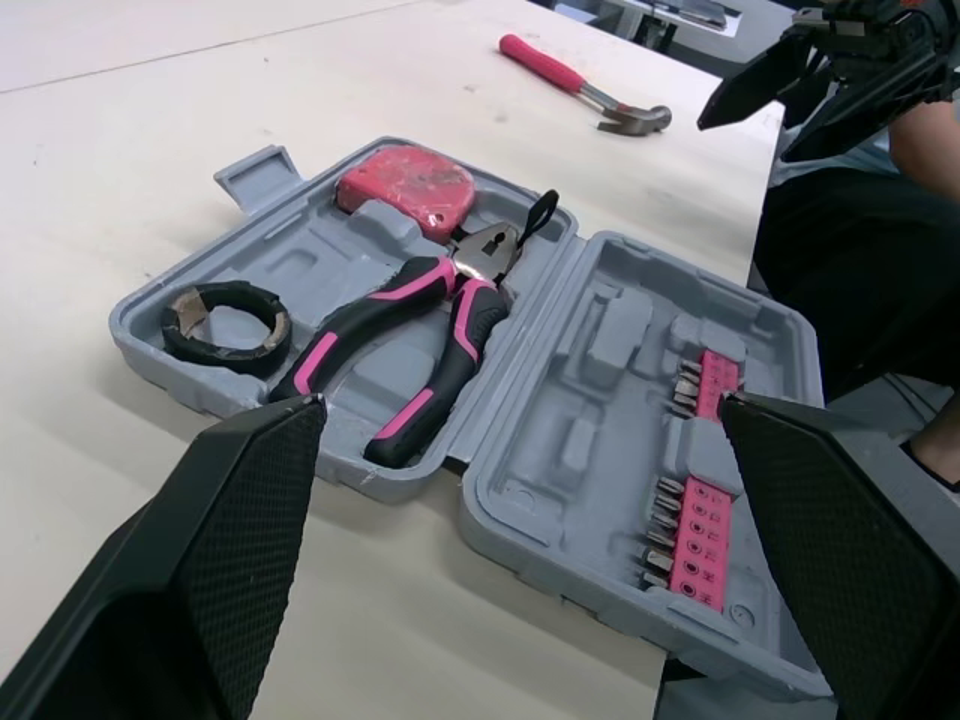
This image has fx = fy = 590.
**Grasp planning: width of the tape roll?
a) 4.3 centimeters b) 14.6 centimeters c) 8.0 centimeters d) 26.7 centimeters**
a) 4.3 centimeters

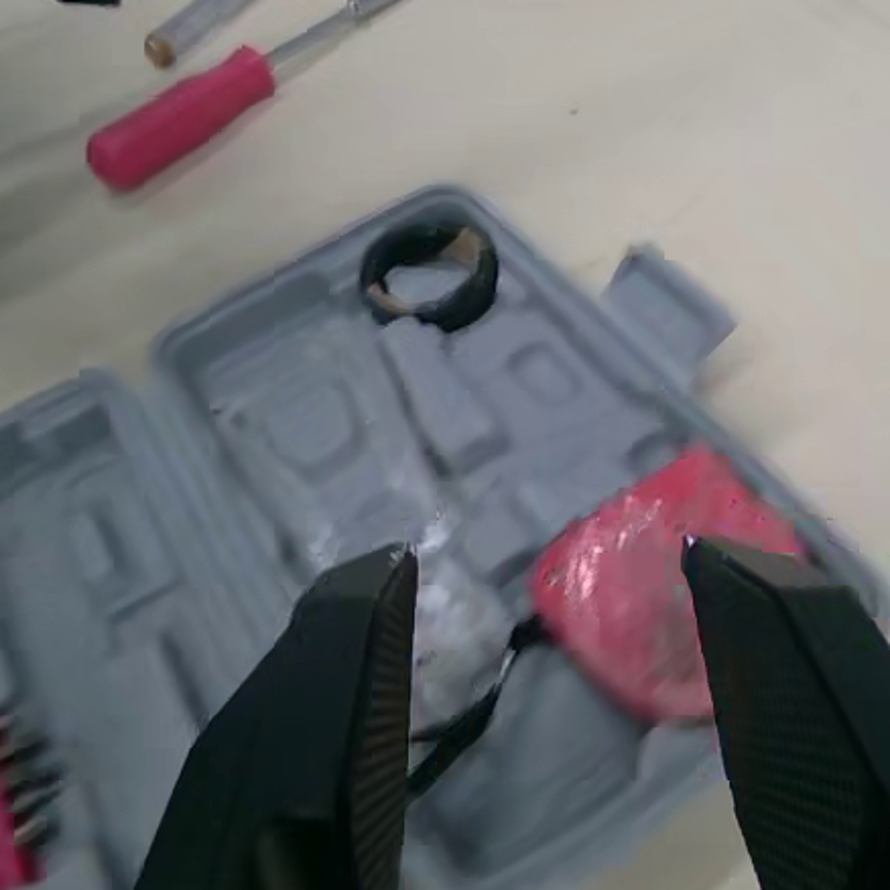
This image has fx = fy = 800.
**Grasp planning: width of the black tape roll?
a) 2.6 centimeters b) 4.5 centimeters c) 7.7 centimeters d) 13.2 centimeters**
b) 4.5 centimeters

